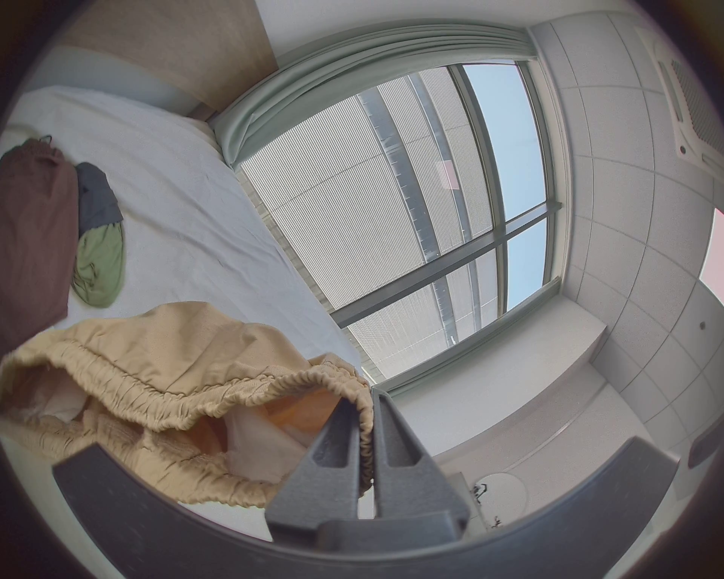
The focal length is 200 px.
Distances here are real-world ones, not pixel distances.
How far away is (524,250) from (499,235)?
56.0cm

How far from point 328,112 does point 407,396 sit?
8.107ft

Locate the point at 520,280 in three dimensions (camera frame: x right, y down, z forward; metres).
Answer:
(1.823, -0.111, 1.861)

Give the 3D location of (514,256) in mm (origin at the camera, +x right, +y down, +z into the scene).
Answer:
(1569, -342, 1671)

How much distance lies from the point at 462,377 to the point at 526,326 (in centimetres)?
99.7

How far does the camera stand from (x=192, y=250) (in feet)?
1.353

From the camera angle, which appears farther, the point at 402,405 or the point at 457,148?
the point at 402,405

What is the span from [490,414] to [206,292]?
220.3 centimetres

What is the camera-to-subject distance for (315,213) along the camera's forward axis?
1178 millimetres

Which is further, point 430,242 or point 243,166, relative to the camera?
point 430,242

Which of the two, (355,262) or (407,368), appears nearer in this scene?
(355,262)

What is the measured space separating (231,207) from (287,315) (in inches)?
21.00

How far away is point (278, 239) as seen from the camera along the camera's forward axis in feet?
3.925

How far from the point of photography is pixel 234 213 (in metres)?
0.716

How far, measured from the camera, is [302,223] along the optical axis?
1.193 meters

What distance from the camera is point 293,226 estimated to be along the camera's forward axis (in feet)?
3.892

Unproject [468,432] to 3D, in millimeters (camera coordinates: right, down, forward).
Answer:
(966, 1294, 1388)

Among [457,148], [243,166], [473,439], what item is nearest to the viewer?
[243,166]

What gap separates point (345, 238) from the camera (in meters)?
1.315

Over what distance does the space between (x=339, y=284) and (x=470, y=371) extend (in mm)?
1619

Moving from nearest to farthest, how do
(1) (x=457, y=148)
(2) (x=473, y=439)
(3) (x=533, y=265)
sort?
(1) (x=457, y=148), (2) (x=473, y=439), (3) (x=533, y=265)

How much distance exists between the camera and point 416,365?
1.914m

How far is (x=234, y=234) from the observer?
66.0 cm
